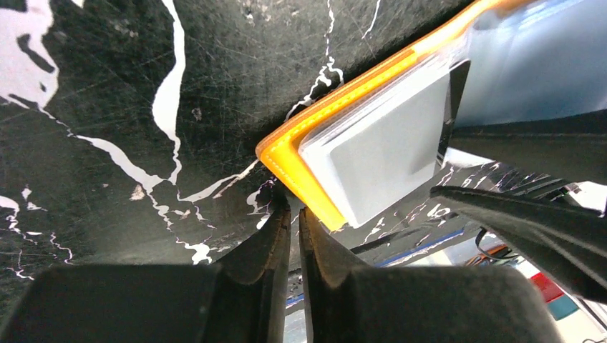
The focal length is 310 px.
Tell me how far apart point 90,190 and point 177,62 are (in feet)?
0.160

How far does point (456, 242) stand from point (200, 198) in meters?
0.442

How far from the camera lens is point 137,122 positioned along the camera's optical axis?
0.078 metres

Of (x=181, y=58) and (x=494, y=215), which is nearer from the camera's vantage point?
(x=181, y=58)

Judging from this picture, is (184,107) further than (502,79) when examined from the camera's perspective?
No

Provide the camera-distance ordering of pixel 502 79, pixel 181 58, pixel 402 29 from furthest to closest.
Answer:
pixel 502 79, pixel 402 29, pixel 181 58

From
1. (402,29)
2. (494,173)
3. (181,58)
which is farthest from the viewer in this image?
(494,173)

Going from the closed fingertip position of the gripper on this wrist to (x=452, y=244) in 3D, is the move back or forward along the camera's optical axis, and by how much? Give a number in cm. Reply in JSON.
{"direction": "forward", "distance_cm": 29.6}

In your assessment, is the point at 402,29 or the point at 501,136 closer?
the point at 402,29

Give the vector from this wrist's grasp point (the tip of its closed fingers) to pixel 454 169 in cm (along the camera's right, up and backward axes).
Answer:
(10.7, 2.1, -5.6)

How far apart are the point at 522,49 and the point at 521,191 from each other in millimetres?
327

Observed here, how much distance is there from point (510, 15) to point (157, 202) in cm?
13.0

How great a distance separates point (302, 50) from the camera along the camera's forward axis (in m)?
0.082

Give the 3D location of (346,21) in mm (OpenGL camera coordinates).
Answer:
(13, 40, -80)

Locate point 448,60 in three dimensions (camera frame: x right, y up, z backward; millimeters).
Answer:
(47, 36, -97)

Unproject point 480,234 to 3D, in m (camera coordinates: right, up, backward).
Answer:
(0.235, -0.078, -0.395)

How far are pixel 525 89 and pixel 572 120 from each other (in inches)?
0.81

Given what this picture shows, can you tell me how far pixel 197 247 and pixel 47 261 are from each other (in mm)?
55

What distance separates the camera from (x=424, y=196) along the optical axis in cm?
22.4

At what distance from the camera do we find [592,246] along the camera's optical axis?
99 millimetres

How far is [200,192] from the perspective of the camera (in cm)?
11.2

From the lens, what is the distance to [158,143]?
87 mm

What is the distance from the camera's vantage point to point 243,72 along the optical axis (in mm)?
80

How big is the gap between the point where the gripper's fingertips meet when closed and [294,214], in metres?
0.008

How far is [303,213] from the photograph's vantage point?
131 millimetres

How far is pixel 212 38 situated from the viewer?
0.069 metres

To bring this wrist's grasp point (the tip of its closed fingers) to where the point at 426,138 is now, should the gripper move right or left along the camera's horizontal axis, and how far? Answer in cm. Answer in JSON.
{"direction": "right", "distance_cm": 5.6}
